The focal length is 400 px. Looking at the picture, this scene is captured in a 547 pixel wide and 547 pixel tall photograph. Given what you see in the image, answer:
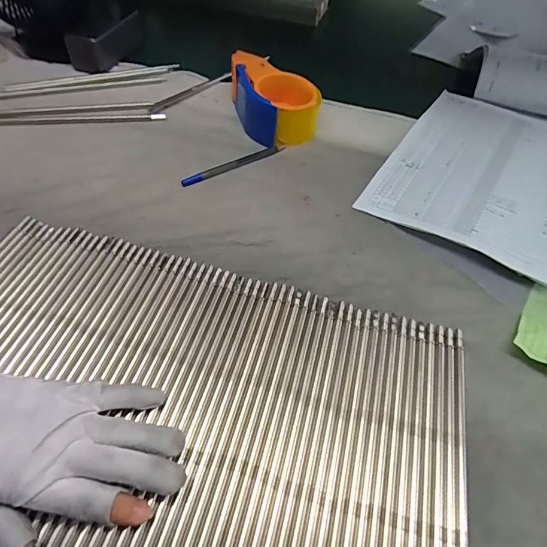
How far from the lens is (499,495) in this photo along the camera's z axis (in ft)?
0.906

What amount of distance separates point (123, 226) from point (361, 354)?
0.270 metres

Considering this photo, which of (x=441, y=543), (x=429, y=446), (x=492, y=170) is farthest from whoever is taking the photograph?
(x=492, y=170)

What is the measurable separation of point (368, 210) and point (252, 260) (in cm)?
15.1

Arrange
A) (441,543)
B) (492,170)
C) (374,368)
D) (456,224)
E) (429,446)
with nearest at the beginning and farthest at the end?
(441,543)
(429,446)
(374,368)
(456,224)
(492,170)

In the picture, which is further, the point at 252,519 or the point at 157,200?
the point at 157,200

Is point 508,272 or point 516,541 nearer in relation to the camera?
point 516,541

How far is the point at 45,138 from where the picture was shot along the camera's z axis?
0.518m

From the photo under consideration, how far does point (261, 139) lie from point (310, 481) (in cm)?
40.8

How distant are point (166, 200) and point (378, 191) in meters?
0.241

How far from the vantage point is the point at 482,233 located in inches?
16.23

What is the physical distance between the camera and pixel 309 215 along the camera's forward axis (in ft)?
1.448

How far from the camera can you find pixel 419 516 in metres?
0.259

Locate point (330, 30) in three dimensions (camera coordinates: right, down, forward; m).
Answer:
(0.190, -0.807, 1.328)

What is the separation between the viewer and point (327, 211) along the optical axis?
17.65 inches

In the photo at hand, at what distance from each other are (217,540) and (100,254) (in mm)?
266

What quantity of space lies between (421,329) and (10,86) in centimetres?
64.2

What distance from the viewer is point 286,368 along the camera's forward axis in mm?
324

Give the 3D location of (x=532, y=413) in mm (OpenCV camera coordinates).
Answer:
(204, 110, 315)

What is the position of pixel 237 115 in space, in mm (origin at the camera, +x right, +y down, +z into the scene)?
(-51, -221, 559)

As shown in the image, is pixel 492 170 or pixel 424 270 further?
pixel 492 170

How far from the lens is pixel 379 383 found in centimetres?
31.9

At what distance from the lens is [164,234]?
1.349 feet
